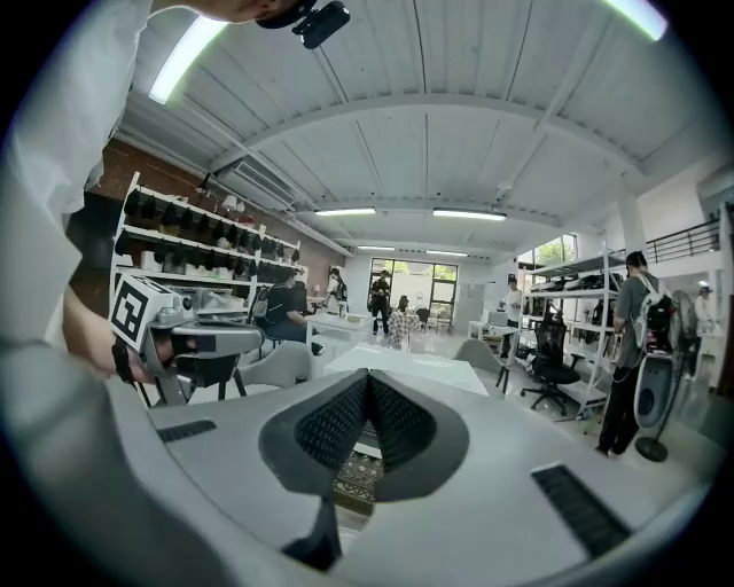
additional distance the surface at (309, 221) beyond the surface at (218, 290) (feet)	8.6
distance between the surface at (385, 187) and the surface at (333, 146) (feet)	3.9
the surface at (385, 187) camera range (feet)	9.2
measured distance the surface at (309, 221) to the surface at (218, 290) (feet)	10.8
